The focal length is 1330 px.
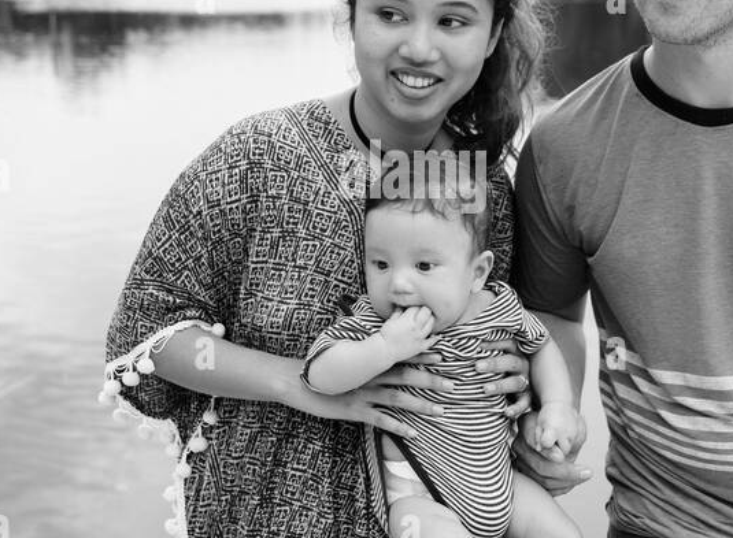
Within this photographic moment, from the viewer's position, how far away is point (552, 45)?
1931mm

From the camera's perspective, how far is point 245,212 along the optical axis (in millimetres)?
1758

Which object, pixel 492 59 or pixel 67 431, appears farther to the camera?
pixel 67 431

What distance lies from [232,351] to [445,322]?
0.28 meters

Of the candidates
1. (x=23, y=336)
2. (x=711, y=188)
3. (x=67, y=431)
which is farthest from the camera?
(x=23, y=336)

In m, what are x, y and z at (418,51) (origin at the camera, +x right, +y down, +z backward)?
(0.07, -0.28, -1.67)

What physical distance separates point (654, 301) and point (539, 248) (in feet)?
0.62

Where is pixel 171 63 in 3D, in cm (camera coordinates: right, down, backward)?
(-592, -628, -4057)

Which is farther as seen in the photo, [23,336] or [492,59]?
[23,336]

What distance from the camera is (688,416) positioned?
1792 millimetres

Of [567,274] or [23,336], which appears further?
[23,336]

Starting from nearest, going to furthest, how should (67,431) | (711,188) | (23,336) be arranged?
1. (711,188)
2. (67,431)
3. (23,336)

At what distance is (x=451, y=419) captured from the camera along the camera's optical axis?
5.74ft

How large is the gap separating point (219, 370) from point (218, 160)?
10.9 inches

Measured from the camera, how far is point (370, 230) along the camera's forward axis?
5.73 feet

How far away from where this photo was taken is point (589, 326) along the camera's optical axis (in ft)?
38.3

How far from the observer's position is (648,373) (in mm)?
1825

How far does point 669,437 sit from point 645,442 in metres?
0.05

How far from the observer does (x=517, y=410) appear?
1.82 m

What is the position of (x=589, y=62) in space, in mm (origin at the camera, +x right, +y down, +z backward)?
(5576, -5159, -32783)

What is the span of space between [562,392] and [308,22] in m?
59.6

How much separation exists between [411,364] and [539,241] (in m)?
0.28

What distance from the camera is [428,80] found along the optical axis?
5.60ft
